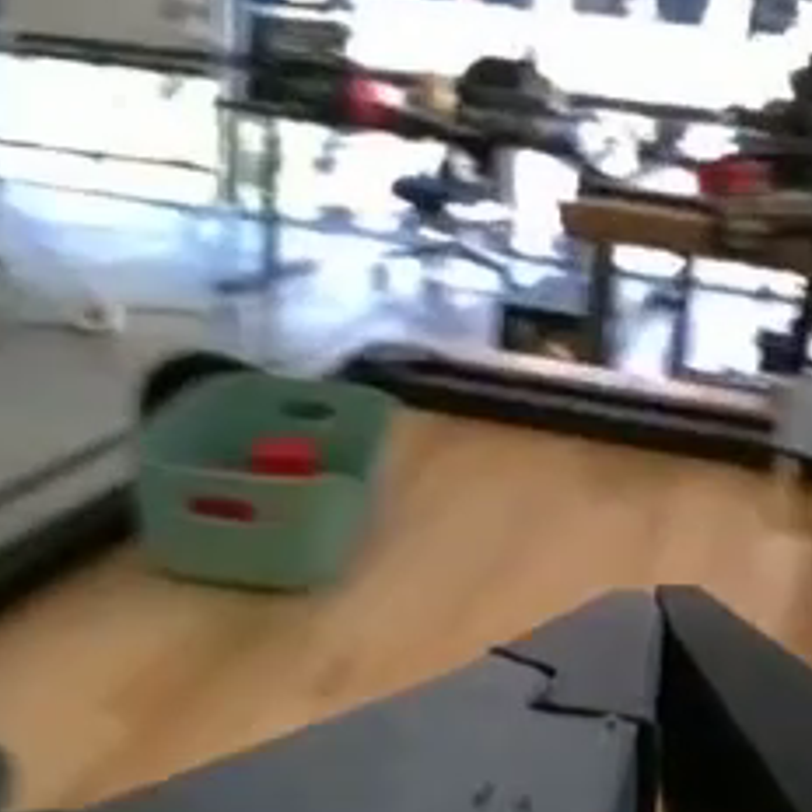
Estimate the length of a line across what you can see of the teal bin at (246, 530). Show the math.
Actual size ≈ 10.7 cm
Opposite edges: (137, 465), (373, 495)
Size in pixels = √((373 − 137)² + (495 − 465)²) = 238 px
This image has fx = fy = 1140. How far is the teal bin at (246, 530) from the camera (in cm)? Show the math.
Depth = focal length × actual size / size in pixels = 1140 × 10.7 / 238 = 51.3 cm
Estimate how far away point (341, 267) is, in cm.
506.5
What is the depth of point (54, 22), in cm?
465.2
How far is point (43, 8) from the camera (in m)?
4.633
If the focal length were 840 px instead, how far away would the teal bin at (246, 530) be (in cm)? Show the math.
Depth = focal length × actual size / size in pixels = 840 × 10.7 / 238 = 37.8 cm
